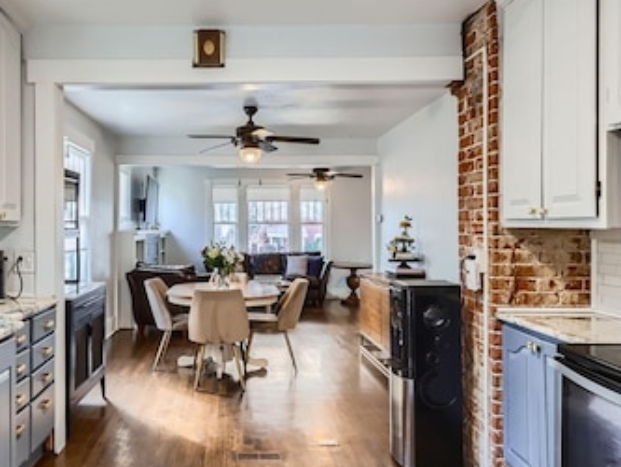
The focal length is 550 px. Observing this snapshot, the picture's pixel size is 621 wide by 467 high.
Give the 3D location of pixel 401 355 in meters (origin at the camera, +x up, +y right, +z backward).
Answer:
(-0.67, 0.48, -3.15)

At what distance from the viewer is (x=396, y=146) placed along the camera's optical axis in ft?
20.2

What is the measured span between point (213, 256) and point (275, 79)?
2.41 metres

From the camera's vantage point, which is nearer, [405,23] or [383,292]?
[405,23]

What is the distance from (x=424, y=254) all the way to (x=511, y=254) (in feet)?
7.08

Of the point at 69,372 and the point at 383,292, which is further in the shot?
the point at 383,292

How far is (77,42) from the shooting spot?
301 cm

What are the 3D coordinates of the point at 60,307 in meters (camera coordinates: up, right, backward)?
(-0.43, -1.47, -3.04)

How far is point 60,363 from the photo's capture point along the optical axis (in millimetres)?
3054

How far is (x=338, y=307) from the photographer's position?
30.5 feet

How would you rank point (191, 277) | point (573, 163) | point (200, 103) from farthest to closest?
point (191, 277) → point (200, 103) → point (573, 163)

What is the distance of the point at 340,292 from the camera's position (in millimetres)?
9900

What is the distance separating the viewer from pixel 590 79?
2.43 meters

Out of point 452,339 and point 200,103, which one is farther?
point 200,103

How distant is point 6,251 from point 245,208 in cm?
688

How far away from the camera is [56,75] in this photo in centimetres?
300

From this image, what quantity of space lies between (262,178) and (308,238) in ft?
4.51

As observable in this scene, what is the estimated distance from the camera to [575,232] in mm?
3063

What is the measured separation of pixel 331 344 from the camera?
6380 mm

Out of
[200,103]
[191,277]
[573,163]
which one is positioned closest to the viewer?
[573,163]

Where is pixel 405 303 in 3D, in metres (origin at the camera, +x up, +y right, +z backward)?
(-0.38, 0.49, -3.14)

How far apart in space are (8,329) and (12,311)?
375 mm

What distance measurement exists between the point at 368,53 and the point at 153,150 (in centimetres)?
398
